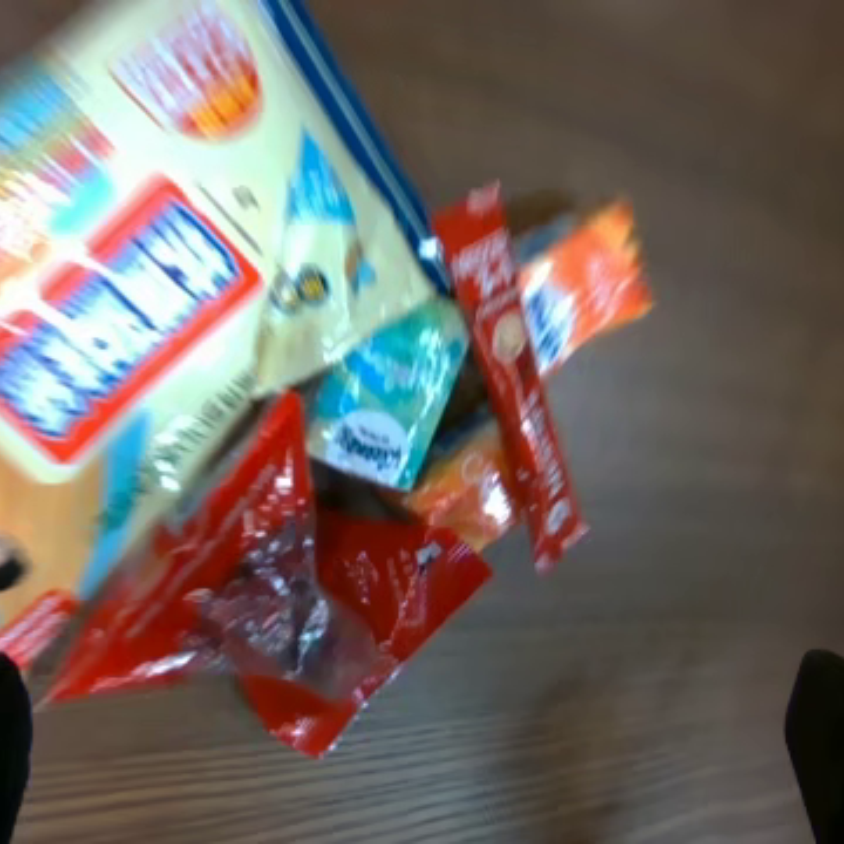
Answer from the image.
| left-right and up-down from the gripper axis to the red pouch at <467, 226> | Right by 0.8 inches; up by 0.6 inches |
| jaw tips to the red pouch at <467, 226> forward along the gripper's pointing direction | 8.1 inches |
